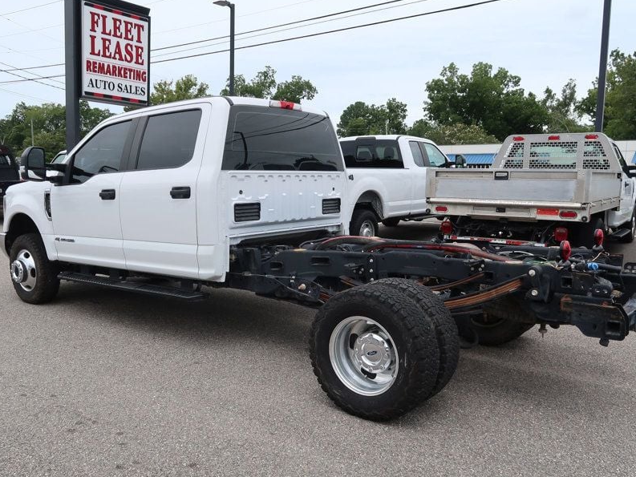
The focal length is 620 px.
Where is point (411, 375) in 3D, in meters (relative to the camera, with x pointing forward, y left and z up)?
(3.52, -0.53, -0.78)

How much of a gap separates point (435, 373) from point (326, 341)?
2.35 feet

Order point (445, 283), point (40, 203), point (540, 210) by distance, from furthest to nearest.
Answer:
point (540, 210), point (40, 203), point (445, 283)

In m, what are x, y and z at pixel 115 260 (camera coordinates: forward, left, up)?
(5.71, 1.90, -0.20)

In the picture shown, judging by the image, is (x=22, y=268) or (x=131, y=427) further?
(x=22, y=268)

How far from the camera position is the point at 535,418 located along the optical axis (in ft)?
12.6

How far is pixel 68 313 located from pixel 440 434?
439 cm

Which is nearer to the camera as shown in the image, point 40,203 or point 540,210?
point 40,203

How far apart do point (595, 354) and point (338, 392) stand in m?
2.53

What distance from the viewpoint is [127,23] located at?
1172 centimetres

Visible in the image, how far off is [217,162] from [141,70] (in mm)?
8175

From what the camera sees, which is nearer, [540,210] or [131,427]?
[131,427]

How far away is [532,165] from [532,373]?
6.81 m

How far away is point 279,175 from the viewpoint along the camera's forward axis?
542 centimetres

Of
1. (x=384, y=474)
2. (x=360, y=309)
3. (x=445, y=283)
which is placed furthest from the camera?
(x=445, y=283)

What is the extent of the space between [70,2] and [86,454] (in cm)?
957

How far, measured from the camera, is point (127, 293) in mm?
7425

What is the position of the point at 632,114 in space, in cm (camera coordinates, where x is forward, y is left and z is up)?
(6658, -3296, 1303)

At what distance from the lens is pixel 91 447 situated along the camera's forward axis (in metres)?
3.36

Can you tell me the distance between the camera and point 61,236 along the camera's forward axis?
6.22m

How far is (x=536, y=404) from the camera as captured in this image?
13.3 feet

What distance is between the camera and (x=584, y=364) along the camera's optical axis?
492cm

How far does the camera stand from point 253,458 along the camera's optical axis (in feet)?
10.7
